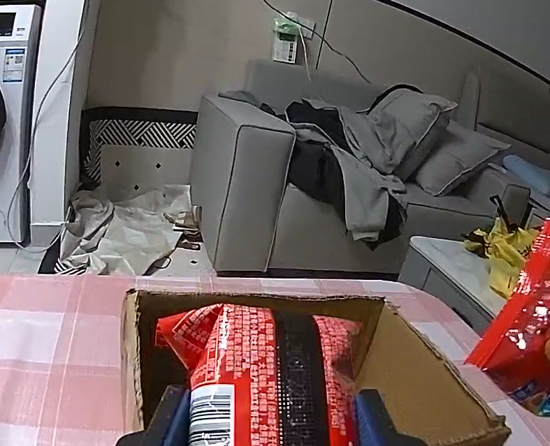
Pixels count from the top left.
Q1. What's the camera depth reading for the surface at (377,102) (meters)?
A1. The camera is 2.38 m from the surface at (377,102).

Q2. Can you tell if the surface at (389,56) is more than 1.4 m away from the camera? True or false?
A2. true

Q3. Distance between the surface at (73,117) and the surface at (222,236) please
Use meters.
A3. The distance is about 0.86 m.

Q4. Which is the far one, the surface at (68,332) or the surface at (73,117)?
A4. The surface at (73,117) is the more distant one.

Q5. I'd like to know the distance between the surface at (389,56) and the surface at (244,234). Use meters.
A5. 1.55 m or so.

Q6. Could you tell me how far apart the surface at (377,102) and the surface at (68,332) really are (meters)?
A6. Approximately 2.26 m.

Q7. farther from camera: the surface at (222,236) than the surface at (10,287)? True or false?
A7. true

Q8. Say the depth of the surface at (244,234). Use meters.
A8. 1.70 m.

